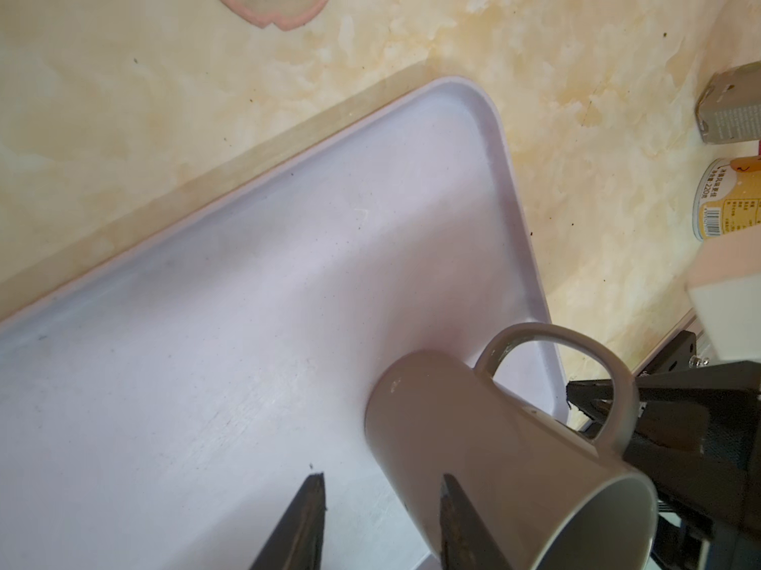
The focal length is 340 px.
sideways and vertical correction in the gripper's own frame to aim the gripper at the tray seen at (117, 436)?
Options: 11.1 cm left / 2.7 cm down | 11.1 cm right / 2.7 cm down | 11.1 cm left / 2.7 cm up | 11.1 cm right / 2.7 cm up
11.1 cm left / 2.7 cm down
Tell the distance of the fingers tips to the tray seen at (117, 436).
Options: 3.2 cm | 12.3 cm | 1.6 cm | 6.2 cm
12.3 cm
